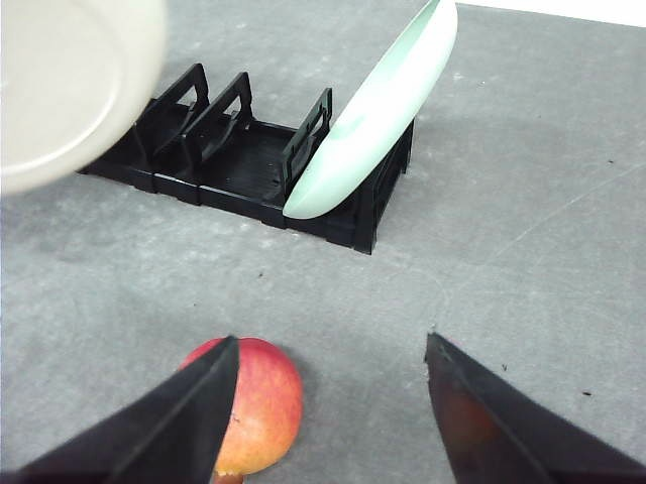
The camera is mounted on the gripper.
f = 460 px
Query: Report the depth value at the spot at [579, 48]. (Unit: m) Return JSON.
Result: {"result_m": 0.568}
Query: Report the point-to-point distance between the spot at [385, 126] and the spot at [175, 272]. (Unit: m) Return JSON.
Result: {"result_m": 0.217}
Query: How far is the spot at [594, 421] beyond the spot at [265, 457] as seen from the camera in m? Return JSON.
Result: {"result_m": 0.047}
Query: From the camera's viewpoint, is the spot at [175, 272] closer in than the spot at [497, 435]? Return JSON.
Result: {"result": false}
Query: what depth is the spot at [385, 126] at
(Unit: m) Return JSON.
Result: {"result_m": 0.268}
Query: Checking: how far is the spot at [511, 160] from my camera right now in m? Return JSON.
Result: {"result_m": 0.447}
Query: How much distance lies between the spot at [265, 457] and the spot at [594, 421], point to point in m? Return JSON.
Result: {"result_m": 0.208}
Query: Estimate the real-world distance between the spot at [579, 48] and the spot at [497, 435]. (Unit: m) Return JSON.
Result: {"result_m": 0.623}
